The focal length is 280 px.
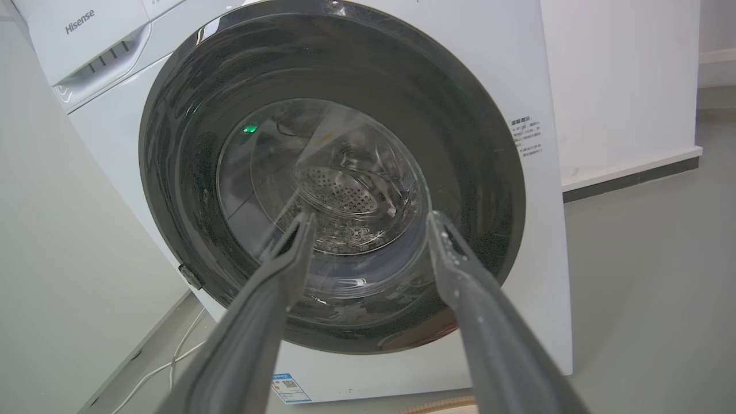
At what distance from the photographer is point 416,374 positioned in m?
0.571

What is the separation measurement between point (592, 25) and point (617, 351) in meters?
0.718

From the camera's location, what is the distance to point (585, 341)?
552 millimetres

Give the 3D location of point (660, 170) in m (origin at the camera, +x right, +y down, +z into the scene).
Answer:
(0.826, -0.094, 0.770)

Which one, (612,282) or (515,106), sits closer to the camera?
(515,106)

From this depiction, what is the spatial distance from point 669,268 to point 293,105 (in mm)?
835

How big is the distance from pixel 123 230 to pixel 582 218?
1610mm

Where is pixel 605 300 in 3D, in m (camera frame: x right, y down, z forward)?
(0.518, 0.210, 0.602)

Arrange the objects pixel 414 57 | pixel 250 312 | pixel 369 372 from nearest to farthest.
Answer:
pixel 250 312, pixel 414 57, pixel 369 372

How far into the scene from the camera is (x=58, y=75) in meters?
0.362

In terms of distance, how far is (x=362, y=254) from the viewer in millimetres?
481

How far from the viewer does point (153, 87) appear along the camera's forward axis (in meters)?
0.322

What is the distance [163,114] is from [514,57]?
1.309 ft

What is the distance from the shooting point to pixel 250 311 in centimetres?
7.5

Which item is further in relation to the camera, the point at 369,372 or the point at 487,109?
the point at 369,372

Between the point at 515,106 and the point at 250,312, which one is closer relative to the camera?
the point at 250,312

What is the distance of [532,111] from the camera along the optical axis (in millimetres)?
301

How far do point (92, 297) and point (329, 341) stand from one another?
1026 millimetres

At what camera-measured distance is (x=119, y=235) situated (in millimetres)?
1066

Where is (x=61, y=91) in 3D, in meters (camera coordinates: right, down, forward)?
(-0.419, -0.154, 0.369)

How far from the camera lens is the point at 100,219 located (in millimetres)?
1009

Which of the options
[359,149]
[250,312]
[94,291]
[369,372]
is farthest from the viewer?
[94,291]

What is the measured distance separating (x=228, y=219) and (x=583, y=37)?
34.67 inches
